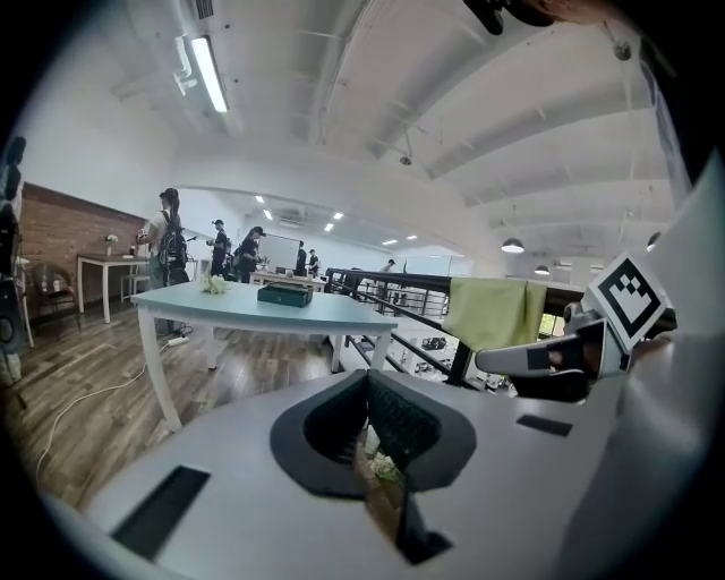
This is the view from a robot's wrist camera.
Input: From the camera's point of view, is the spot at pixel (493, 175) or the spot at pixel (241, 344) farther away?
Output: spot at pixel (493, 175)
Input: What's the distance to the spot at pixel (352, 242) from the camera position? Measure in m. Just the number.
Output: 6.24
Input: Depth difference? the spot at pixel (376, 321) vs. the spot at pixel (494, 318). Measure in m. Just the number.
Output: 0.32
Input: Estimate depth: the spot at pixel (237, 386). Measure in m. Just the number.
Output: 1.00
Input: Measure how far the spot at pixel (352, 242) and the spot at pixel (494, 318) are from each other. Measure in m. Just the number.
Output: 6.08
